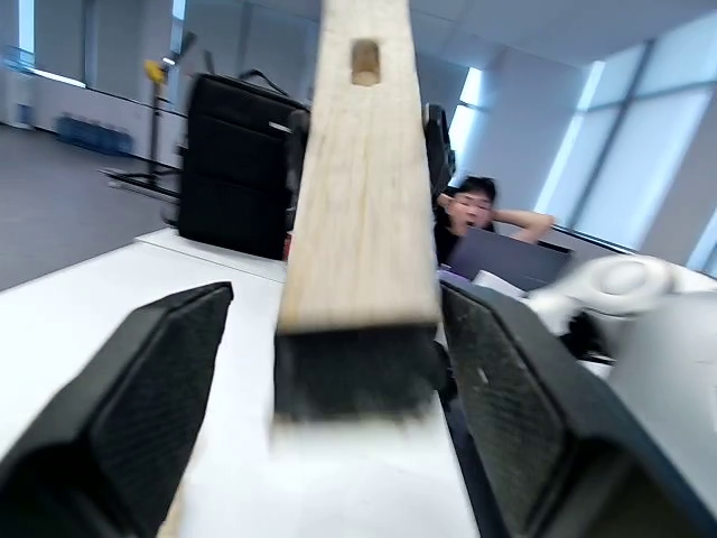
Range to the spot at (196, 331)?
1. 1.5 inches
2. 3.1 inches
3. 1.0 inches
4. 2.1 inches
2. 3.1 inches
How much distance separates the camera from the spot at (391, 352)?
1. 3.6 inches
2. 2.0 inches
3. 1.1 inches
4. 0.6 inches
1. 3.6 inches
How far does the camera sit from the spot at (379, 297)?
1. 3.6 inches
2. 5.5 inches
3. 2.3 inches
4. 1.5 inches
1. 3.6 inches
